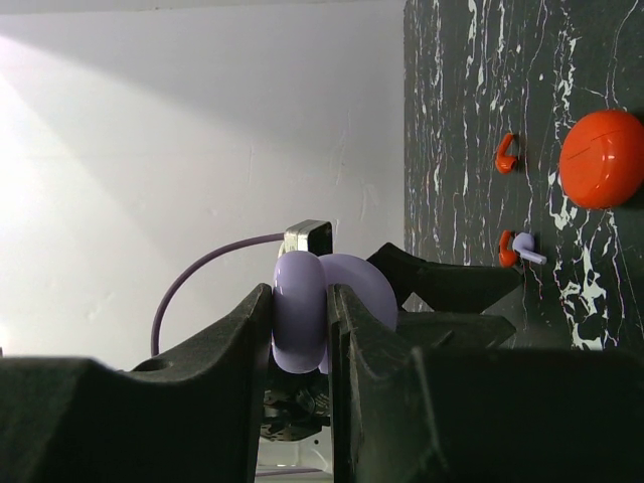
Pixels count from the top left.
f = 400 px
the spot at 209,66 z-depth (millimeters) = 823
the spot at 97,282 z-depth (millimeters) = 883
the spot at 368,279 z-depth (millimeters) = 161
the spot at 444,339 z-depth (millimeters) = 249
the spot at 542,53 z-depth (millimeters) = 272
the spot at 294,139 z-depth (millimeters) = 840
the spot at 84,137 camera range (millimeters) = 843
